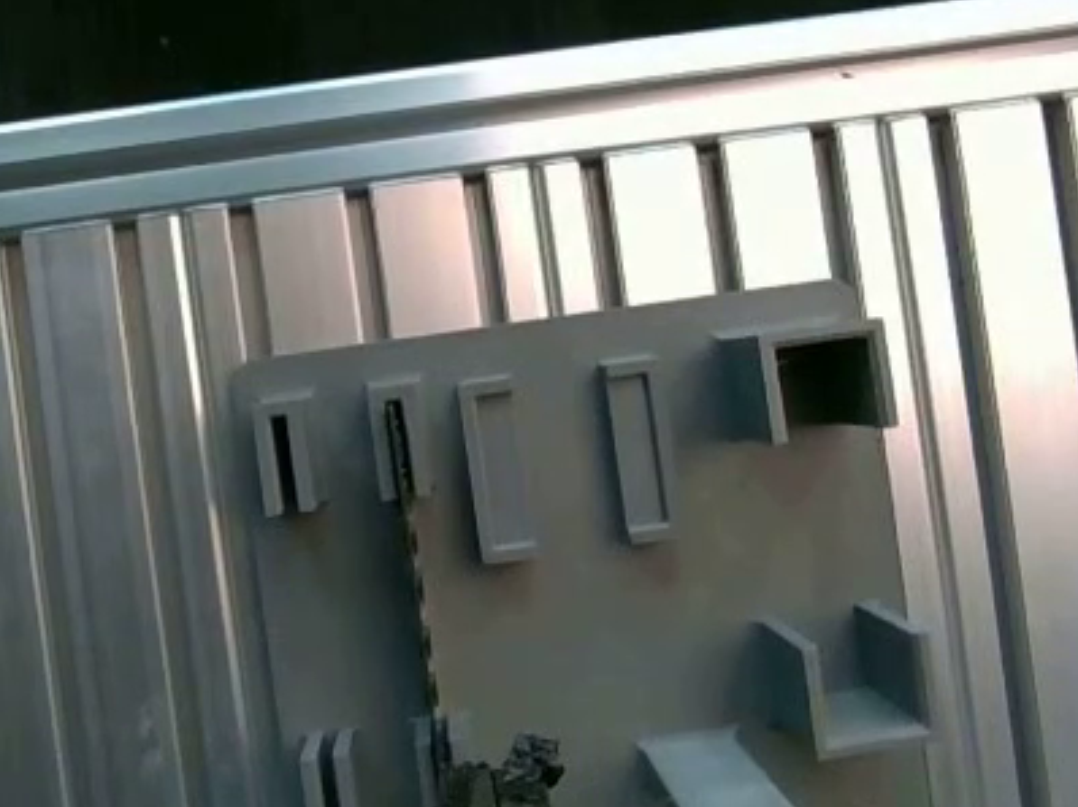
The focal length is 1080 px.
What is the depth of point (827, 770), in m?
0.354
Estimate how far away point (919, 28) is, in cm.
36.2
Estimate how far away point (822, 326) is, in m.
0.318
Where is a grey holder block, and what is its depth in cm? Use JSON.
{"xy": [803, 377], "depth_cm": 35.5}
